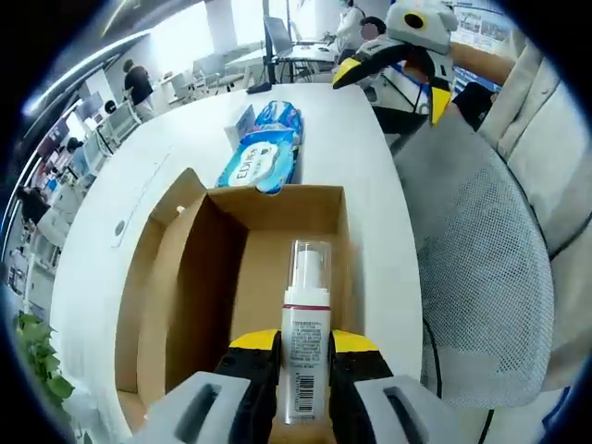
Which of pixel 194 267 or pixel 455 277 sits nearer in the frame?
pixel 194 267

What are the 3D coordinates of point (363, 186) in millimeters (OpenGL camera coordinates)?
(99, 91, -307)

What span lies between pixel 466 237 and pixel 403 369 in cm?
19.8

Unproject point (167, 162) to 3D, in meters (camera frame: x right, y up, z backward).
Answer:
(-0.362, 0.208, -0.390)

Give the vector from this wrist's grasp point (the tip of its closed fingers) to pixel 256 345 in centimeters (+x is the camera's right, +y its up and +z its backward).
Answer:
(-2.2, -0.2, 3.9)

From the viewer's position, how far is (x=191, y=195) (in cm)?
21.1

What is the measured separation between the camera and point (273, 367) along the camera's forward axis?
0.07 meters

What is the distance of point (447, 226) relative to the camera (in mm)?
242

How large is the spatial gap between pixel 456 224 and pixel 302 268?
0.848 ft

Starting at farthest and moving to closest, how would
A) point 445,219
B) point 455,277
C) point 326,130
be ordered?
point 326,130 > point 445,219 > point 455,277

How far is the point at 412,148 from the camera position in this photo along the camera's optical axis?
0.30 metres

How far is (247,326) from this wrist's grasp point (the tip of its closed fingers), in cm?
12.4

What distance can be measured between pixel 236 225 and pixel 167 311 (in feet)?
0.47

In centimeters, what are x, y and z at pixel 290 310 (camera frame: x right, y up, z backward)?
(-0.8, -3.8, -10.2)

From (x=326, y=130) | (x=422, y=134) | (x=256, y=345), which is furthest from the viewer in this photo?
(x=326, y=130)

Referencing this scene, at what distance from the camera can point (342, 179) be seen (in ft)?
1.04

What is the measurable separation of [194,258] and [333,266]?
6.54 inches

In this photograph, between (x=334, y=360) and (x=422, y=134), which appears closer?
(x=334, y=360)

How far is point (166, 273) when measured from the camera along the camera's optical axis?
7.08 inches

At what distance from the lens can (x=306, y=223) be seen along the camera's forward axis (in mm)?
244

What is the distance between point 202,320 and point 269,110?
409 mm

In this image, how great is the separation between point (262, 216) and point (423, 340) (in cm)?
27.6

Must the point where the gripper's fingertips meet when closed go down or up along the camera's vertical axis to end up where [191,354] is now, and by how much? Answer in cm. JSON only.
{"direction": "down", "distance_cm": 6.7}

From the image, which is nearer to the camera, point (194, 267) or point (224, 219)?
point (194, 267)

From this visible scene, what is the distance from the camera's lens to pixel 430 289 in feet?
0.80

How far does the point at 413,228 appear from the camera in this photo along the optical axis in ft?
1.00

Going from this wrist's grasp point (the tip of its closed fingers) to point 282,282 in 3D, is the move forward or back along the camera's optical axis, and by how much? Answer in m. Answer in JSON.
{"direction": "forward", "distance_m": 0.114}
